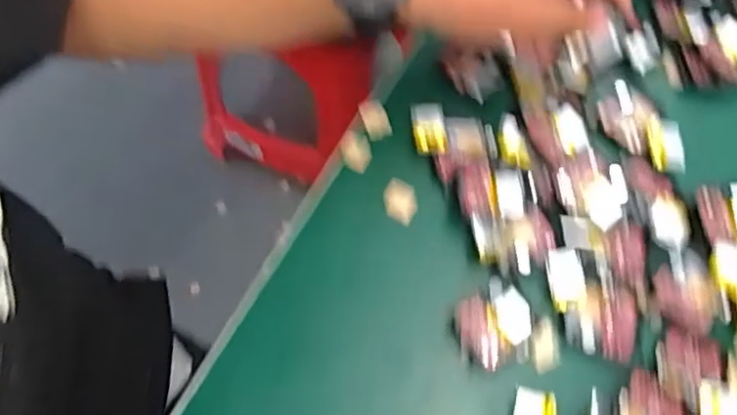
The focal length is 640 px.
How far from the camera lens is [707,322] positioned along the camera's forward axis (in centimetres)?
34.7

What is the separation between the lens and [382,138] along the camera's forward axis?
41.1cm

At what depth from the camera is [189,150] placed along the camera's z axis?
1.219 m

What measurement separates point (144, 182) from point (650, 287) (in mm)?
1029

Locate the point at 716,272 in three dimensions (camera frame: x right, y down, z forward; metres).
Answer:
(0.199, 0.037, 0.356)

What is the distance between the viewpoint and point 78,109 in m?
1.195

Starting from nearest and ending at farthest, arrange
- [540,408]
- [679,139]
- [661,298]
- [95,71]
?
[540,408] < [661,298] < [679,139] < [95,71]

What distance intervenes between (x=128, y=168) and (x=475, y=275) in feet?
3.243

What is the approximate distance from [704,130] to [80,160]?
108.2cm

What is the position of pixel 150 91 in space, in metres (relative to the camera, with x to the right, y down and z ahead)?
(-0.403, -0.215, 1.208)

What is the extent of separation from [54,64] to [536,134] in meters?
1.061

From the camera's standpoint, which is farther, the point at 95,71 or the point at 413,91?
the point at 95,71

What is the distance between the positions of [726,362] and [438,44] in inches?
10.12

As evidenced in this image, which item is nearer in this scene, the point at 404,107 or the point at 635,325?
the point at 635,325

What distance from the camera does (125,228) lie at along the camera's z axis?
3.903ft

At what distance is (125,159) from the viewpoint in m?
1.206

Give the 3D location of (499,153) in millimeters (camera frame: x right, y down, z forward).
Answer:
(81, -33, 390)

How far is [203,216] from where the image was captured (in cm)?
120.5

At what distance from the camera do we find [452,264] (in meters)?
0.368

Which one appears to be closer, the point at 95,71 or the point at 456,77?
the point at 456,77

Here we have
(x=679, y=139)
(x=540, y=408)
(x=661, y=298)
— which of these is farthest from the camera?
(x=679, y=139)

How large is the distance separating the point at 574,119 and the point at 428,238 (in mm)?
119

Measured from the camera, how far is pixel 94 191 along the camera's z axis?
1.193 meters
